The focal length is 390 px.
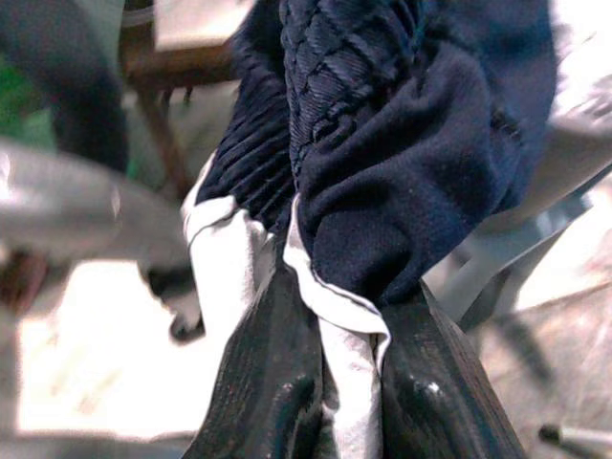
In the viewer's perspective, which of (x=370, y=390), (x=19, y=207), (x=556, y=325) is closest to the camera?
(x=370, y=390)

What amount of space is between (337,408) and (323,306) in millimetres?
16

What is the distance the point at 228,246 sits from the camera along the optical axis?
0.341 ft

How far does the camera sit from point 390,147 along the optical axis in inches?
2.69

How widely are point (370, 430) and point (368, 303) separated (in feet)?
0.063

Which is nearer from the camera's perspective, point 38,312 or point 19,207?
point 19,207

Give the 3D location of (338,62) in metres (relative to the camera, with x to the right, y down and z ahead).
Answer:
(0.006, -0.030, 0.071)

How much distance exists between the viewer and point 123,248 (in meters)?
0.443

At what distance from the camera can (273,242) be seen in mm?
81

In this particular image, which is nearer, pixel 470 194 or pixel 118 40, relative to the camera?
pixel 470 194

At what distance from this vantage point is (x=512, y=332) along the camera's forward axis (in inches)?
36.25

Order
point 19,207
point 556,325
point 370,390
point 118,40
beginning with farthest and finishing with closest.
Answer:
point 556,325 > point 118,40 > point 19,207 > point 370,390

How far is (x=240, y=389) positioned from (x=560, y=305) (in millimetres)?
1122

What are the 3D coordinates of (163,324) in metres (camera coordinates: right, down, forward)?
(-0.339, 0.238, 0.922)

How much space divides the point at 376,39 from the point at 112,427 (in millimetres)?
964

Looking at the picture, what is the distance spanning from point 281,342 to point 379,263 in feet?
0.067

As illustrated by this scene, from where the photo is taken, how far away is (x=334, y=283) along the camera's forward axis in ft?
0.213

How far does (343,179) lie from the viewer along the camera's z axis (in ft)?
0.230

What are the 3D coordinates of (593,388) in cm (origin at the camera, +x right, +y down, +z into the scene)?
(64.0, 36.6, 86.7)

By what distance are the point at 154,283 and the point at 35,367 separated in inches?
23.16

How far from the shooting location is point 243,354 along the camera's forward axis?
0.200 ft

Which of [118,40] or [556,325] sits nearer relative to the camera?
[118,40]

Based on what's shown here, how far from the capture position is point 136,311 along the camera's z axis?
3.087ft
